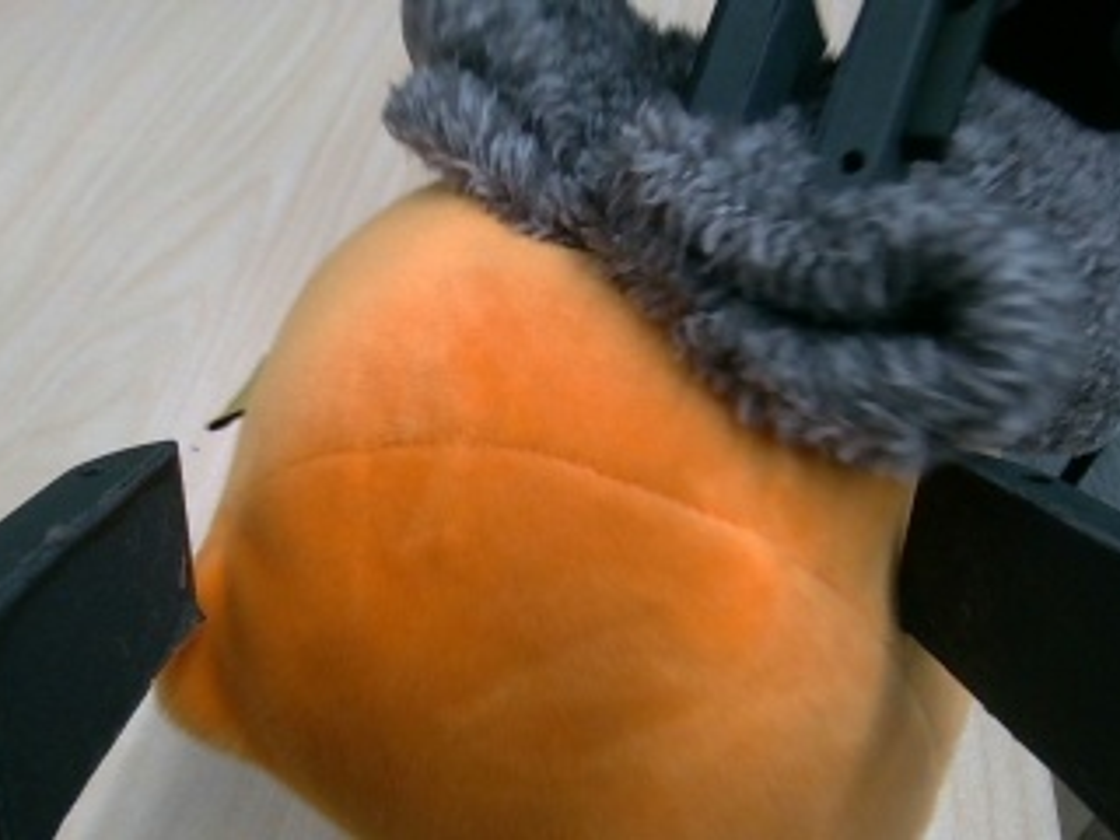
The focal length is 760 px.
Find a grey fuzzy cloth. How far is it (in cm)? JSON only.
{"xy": [925, 316], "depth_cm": 8.3}
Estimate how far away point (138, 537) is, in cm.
8.1
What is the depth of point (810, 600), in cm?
9.0
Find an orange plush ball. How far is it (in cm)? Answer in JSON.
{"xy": [551, 638], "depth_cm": 8.1}
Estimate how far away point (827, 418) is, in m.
0.086
